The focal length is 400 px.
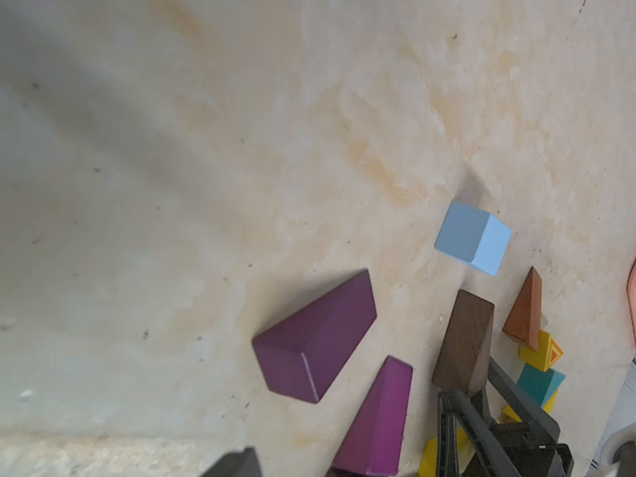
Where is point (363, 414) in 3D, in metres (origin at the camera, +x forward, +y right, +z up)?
(0.230, 0.027, -0.094)

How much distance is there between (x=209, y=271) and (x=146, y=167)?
0.040 metres

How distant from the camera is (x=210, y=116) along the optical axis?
0.150 metres

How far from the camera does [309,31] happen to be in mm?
160

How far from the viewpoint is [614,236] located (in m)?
0.426

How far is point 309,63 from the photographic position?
0.163 metres

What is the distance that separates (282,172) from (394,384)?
0.136 metres

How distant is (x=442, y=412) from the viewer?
0.249 metres

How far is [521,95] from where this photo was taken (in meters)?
0.246

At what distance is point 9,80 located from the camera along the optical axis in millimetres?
125

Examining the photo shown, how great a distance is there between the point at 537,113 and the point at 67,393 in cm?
28.9

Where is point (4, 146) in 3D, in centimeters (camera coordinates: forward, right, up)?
(12.8, -7.6, 2.2)

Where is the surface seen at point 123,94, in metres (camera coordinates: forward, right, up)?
(0.137, -0.054, 0.039)

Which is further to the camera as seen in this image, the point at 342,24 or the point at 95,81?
the point at 342,24

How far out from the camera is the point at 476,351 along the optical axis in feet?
0.810

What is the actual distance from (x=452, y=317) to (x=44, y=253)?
8.33 inches

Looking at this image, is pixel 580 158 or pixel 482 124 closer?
pixel 482 124

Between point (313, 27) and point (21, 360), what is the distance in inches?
5.39

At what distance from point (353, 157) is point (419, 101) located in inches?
1.89

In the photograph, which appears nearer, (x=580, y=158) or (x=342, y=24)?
(x=342, y=24)

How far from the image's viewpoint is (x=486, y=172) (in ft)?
0.803

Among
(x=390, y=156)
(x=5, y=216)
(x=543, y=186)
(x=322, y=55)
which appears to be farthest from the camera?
(x=543, y=186)

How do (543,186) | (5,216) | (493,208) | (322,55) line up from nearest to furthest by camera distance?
(5,216)
(322,55)
(493,208)
(543,186)
